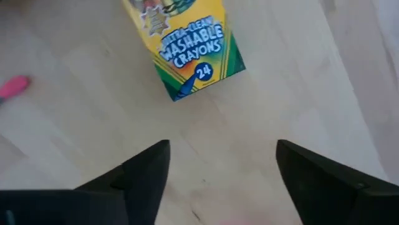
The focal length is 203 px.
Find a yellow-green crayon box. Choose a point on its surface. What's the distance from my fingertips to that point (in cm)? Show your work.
Where the fingertips would meet: pixel (220, 149), depth ~ 11.0 cm
Yellow-green crayon box: pixel (186, 46), depth ~ 16.6 cm
Forward = object depth - fingertip depth = 16.6 - 11.0 = 5.6 cm
Right of the fingertips ~ -2.2 cm
Down from the fingertips ~ -7.5 cm
Straight-line distance = sqrt(forward**2 + right**2 + down**2) = sqrt(5.6**2 + (-2.2)**2 + (-7.5)**2) = 9.6 cm
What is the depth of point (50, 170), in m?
0.22
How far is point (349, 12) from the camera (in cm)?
20.1
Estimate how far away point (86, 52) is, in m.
0.19
